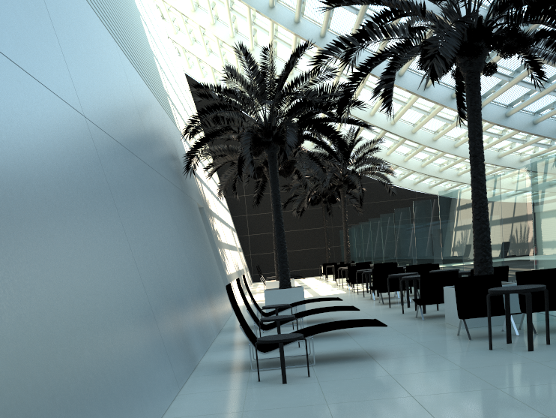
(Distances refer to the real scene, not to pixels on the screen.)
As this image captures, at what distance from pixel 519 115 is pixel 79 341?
21274mm

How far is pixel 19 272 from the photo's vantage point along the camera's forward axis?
396 centimetres

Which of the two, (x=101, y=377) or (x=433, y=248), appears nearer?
(x=101, y=377)

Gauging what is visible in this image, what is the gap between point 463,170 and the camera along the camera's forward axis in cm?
3428

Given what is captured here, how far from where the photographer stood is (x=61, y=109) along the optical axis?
262 inches

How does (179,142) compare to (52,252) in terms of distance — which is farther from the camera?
(179,142)

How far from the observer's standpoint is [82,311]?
193 inches

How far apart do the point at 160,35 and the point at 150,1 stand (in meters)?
2.10

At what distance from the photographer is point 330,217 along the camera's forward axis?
41711 mm

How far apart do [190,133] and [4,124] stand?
40.1 feet

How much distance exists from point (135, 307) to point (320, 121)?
11248 millimetres

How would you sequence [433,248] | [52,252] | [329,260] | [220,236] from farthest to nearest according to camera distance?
[329,260]
[220,236]
[433,248]
[52,252]

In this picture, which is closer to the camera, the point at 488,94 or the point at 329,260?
the point at 488,94

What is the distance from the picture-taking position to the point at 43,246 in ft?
15.0

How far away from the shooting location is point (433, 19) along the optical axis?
40.2 feet

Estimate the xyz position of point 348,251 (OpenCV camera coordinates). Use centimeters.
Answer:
(322, 195, 3014)

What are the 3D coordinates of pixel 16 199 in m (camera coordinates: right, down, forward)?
(-1.74, -0.06, 4.40)

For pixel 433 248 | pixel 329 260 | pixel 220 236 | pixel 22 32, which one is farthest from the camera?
pixel 329 260

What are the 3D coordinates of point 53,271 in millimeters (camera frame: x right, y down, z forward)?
(-1591, 431, 4596)

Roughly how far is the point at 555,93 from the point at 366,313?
32.4ft

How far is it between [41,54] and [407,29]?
21.8 ft

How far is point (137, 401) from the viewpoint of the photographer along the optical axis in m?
5.46

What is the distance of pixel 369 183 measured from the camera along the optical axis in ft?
137
